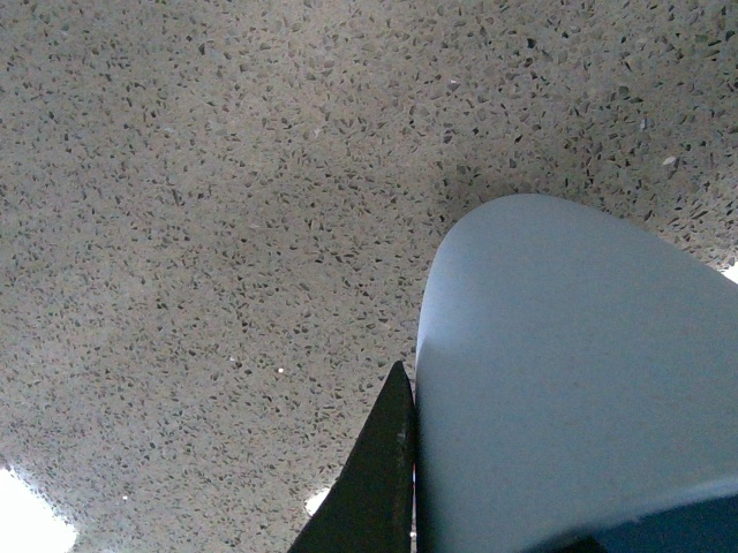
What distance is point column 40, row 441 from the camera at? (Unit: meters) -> The depth is 0.23 m.
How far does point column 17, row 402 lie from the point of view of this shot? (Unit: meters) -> Point column 17, row 402 sits about 0.23 m away.
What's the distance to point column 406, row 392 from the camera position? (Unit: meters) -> 0.09 m or so.
